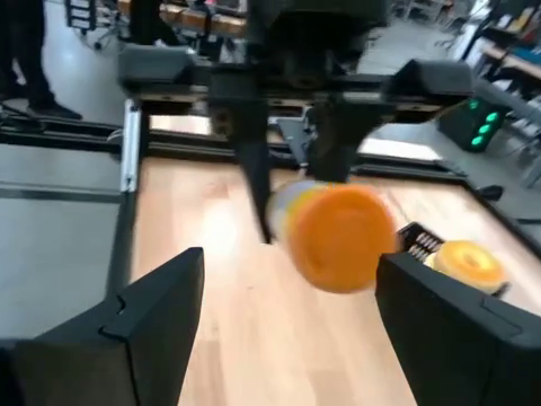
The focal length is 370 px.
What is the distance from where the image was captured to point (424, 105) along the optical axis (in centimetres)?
20.8

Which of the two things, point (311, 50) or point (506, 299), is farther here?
point (506, 299)

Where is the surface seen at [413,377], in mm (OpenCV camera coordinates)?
(33, 41, 86)

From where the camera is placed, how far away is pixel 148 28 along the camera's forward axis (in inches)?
20.64

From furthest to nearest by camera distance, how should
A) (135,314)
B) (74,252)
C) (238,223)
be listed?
(74,252), (238,223), (135,314)

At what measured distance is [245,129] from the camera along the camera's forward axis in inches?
7.26

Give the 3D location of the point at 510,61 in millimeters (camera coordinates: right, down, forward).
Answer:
(2171, -1284, 3353)

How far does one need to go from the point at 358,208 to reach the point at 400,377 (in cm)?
38.6

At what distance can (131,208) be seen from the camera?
53.4 centimetres

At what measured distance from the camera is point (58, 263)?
4.576 feet

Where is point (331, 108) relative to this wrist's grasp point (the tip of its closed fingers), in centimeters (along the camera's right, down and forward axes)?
(2.6, -6.9, 8.9)

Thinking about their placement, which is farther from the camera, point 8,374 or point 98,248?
point 98,248

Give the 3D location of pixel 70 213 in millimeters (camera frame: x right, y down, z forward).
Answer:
(-908, 49, 1620)

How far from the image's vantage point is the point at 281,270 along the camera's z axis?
1.683 ft

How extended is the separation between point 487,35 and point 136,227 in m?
4.378

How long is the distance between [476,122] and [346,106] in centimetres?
373.3

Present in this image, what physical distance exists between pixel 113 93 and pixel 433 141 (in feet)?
9.234

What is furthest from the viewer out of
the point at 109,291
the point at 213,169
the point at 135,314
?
the point at 213,169

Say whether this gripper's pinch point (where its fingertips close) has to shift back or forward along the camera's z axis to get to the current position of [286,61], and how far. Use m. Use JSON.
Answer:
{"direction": "forward", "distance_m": 0.072}

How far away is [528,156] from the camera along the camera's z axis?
367.8cm

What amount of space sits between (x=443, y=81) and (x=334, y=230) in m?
0.122

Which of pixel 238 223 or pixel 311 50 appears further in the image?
pixel 238 223

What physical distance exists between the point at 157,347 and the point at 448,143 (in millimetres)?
3902

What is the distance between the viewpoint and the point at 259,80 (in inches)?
7.38

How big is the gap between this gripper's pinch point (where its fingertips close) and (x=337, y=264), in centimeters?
1.7

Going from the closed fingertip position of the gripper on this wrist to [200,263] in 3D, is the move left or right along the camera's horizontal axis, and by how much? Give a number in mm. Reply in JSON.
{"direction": "left", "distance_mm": 26}

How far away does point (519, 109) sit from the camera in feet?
10.542
